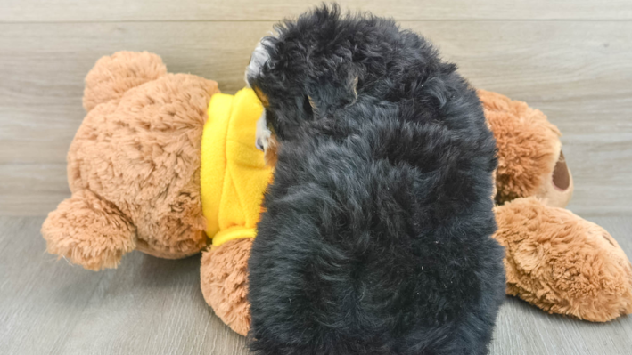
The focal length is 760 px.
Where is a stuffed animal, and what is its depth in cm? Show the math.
Location: (219, 185)
Edge pixels: (68, 158), (616, 243)
Apparent size = √((616 − 68)² + (243 − 158)²) = 555 px
True size ≈ 42.9 cm
Distance = focal length × true size / apparent size = 760 × 42.9 / 555 = 58.7 cm
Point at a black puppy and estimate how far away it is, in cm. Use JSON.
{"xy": [372, 220], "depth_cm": 47.5}
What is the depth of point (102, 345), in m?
0.56
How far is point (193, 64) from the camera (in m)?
0.67
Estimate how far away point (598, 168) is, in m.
0.72
